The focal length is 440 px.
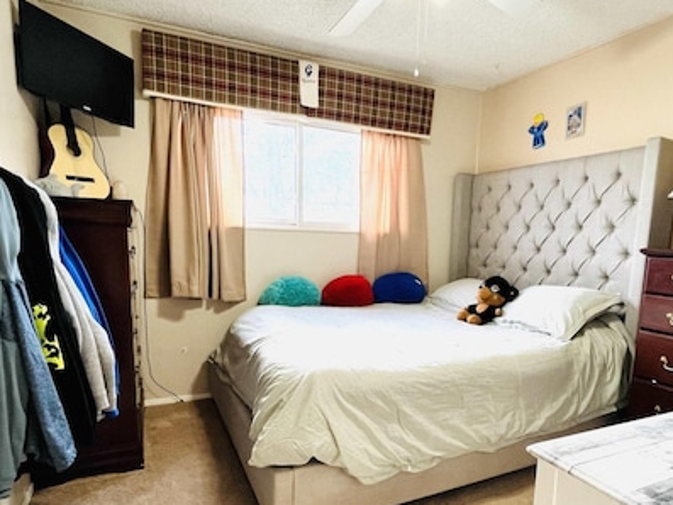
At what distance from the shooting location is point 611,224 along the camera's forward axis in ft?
8.39

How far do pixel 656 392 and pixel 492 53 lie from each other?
2.32 metres

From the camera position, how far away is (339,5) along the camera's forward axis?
2.62 m

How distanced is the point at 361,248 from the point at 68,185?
1.91 meters

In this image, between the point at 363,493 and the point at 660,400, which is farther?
the point at 660,400

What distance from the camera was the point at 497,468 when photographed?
187 centimetres

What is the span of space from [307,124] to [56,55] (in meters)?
1.50

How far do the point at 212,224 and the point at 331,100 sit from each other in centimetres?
122

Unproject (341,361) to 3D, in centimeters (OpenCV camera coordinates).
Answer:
(3, 43, 166)

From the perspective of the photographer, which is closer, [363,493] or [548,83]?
[363,493]

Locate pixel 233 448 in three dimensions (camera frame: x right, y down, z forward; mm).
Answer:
(-551, 1066, 2310)

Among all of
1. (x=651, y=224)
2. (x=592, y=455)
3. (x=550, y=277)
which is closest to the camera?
(x=592, y=455)

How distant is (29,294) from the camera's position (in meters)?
1.47

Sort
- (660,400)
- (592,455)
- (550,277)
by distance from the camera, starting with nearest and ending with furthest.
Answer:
(592,455), (660,400), (550,277)

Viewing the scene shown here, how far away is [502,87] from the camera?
3636 millimetres

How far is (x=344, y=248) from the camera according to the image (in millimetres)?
3456

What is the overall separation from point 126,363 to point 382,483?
1293 mm

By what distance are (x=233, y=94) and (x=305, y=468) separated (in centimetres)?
246

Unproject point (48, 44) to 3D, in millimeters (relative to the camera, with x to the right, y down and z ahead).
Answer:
(-1397, -991, 2411)

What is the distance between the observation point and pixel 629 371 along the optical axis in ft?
7.17

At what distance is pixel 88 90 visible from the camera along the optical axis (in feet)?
8.52

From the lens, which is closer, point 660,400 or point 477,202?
point 660,400

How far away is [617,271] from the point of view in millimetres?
2486
